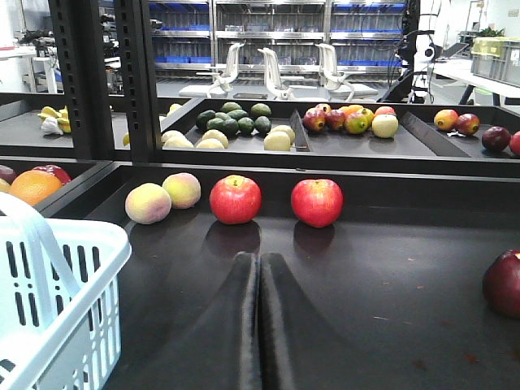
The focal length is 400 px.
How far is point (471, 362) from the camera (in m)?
0.454
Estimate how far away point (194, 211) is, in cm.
81.9
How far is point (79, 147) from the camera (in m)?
0.911
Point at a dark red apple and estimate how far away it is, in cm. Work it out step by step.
Position in the image: (500, 283)
Edges: (501, 254), (501, 313)
Apparent size = 313 - 254 = 59 px
Actual size: about 7.4 cm
Distance = focal length * actual size / apparent size = 400 * 7.4 / 59 = 50.2 cm
